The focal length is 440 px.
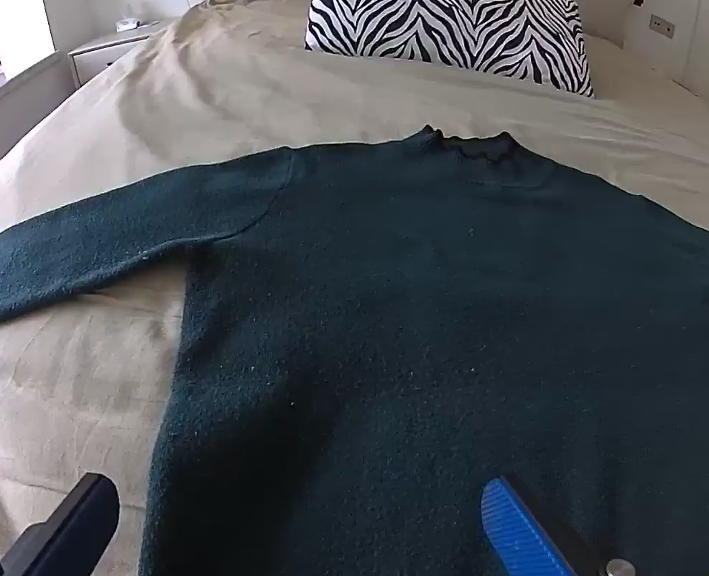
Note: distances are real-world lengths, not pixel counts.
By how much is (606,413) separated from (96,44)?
195.4cm

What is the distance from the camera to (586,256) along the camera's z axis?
0.331 meters

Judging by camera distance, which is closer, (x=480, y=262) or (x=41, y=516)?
(x=41, y=516)

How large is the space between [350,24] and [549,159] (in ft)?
1.662

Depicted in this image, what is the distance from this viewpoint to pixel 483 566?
0.162 m

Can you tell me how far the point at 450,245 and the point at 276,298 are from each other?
5.34 inches

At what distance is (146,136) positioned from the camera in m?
0.435

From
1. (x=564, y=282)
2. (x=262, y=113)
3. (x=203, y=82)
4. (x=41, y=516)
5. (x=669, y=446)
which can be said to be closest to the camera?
(x=41, y=516)

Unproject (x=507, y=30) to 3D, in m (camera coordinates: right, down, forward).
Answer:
(0.308, -0.505, 0.718)

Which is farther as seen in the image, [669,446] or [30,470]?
[669,446]

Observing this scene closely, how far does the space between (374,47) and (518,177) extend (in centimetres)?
48.6

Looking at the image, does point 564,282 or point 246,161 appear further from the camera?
point 246,161

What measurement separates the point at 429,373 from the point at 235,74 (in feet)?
1.876

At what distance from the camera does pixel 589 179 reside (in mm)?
429

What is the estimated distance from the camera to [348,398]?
0.724 ft

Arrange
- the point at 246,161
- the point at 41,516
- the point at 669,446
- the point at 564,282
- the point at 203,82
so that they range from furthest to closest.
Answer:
the point at 203,82 > the point at 246,161 > the point at 564,282 > the point at 669,446 > the point at 41,516

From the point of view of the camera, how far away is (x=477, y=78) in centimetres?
66.3

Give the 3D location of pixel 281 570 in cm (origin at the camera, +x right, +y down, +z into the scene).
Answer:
(-2.8, 11.7, 15.5)

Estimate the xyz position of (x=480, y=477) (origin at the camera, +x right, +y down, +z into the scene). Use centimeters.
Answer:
(6.3, 8.9, 19.4)

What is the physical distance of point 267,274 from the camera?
11.07 inches

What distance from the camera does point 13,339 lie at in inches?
8.80

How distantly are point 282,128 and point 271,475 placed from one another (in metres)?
0.373

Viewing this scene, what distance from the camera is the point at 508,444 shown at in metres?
0.208
